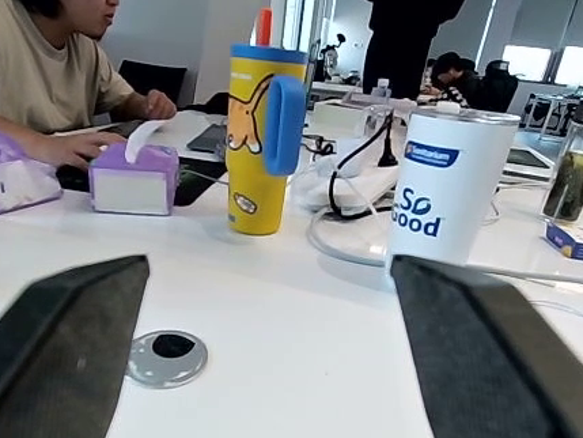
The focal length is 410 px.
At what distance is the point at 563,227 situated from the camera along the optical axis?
58.8 cm

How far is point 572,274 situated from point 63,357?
22.46 inches

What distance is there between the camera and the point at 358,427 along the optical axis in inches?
9.48

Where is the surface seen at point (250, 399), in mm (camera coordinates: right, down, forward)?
(-25, 113, 250)

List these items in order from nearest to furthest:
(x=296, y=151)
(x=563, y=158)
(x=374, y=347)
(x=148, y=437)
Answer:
(x=148, y=437)
(x=374, y=347)
(x=296, y=151)
(x=563, y=158)

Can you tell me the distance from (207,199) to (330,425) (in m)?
0.44

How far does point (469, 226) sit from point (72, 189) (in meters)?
0.52

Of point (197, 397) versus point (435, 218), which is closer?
point (197, 397)

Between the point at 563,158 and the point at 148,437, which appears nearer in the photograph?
the point at 148,437

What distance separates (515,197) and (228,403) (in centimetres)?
75.1

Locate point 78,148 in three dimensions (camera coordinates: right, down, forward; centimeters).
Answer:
(-33.7, -11.1, 63.7)

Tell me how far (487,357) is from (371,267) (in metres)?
0.40

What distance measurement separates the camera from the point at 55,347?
0.06m

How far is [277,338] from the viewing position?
12.40 inches

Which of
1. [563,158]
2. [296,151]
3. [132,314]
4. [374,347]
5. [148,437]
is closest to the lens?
[132,314]

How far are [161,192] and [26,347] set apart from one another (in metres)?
0.48

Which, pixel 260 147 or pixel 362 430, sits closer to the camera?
pixel 362 430

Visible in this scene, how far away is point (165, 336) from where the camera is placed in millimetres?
291

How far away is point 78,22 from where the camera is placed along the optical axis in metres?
0.95

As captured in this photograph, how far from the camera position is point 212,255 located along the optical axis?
1.447ft

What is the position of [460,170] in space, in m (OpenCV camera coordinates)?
(0.136, -0.038, 0.355)

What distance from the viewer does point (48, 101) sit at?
0.96m

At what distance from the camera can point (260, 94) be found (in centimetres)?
44.9
